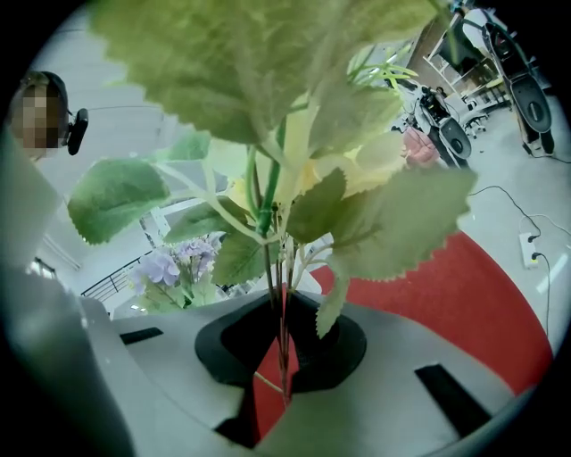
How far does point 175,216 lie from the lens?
0.651m
